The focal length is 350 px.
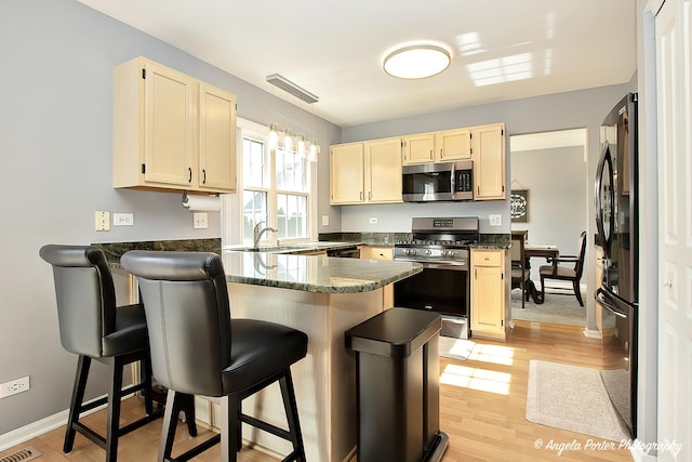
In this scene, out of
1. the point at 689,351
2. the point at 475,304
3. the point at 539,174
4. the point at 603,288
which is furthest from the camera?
the point at 539,174

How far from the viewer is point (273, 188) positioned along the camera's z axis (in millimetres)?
3807

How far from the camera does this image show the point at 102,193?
228 cm

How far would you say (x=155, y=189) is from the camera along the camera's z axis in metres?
2.50

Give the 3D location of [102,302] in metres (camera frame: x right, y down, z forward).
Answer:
(-1.05, 0.31, 1.49)

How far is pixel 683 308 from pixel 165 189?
2881mm

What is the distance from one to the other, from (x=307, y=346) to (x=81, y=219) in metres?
1.71

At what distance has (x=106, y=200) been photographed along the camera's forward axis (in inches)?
90.5

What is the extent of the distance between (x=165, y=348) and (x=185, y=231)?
5.97 feet

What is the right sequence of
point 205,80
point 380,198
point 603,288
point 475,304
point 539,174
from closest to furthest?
point 603,288
point 205,80
point 475,304
point 380,198
point 539,174

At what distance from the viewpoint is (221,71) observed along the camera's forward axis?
10.3 feet

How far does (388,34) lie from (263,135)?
1.64 meters

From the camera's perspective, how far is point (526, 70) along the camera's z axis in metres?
3.20

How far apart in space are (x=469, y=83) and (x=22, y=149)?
140 inches

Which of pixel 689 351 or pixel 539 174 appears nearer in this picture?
pixel 689 351

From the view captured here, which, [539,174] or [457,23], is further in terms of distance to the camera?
[539,174]

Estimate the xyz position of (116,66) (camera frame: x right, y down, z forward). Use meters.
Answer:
(-1.54, -1.10, 2.33)

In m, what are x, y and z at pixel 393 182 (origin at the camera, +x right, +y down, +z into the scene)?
(0.59, -0.61, 4.32)

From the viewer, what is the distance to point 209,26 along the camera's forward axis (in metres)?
2.45

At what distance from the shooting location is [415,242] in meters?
4.02

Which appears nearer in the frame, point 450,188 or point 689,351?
point 689,351

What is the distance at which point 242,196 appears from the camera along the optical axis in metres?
3.38

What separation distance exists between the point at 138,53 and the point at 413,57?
2061 mm
